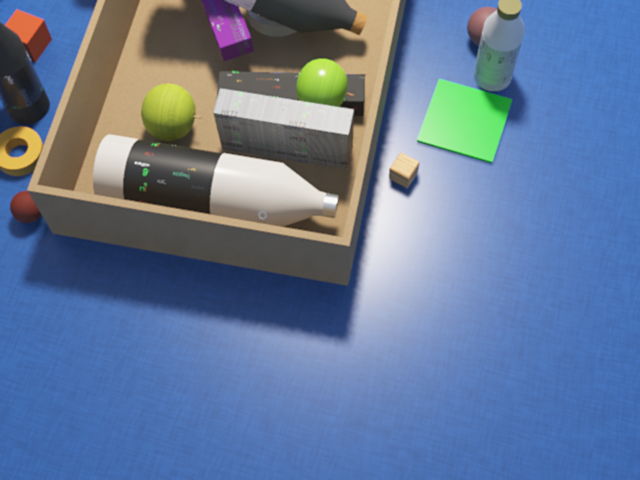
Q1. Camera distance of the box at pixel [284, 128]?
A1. 1.27 m

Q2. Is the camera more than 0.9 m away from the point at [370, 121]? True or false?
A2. true

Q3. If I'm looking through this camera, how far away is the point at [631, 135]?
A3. 1.36 m

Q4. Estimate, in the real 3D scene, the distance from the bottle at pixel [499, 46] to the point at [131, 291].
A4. 0.58 m

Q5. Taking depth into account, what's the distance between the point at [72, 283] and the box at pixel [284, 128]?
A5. 0.34 m

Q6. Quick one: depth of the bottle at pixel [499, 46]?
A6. 1.30 m

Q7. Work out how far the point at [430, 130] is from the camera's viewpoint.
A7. 1.36 m

